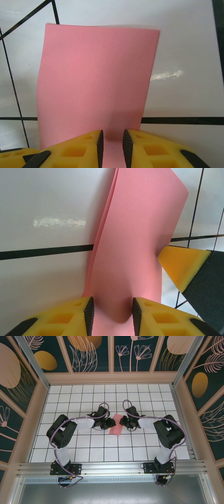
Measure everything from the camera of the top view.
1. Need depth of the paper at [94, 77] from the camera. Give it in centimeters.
9.8 cm
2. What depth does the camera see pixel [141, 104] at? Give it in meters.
0.083 m
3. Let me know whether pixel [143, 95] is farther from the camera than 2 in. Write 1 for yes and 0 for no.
1
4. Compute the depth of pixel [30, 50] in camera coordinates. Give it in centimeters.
13.6 cm
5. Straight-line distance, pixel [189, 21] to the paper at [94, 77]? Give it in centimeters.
6.4 cm
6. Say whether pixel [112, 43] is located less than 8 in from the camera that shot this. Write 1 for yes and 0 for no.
1
